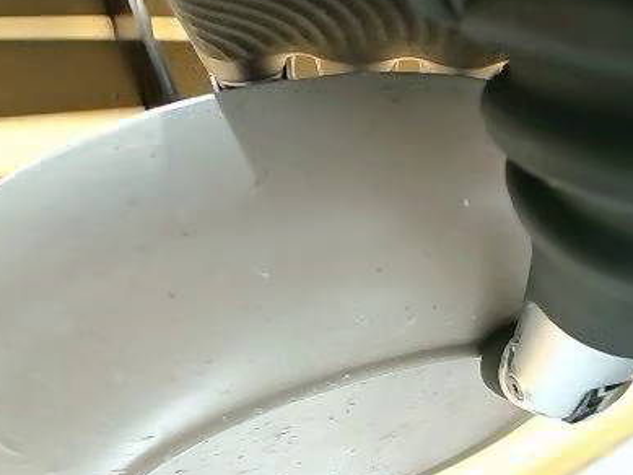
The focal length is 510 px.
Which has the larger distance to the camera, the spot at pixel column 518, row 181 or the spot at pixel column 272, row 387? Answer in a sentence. The spot at pixel column 272, row 387 is further away.
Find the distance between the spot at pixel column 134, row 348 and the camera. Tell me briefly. Close to 9 cm.
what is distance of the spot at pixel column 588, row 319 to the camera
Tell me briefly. Approximately 8 cm.
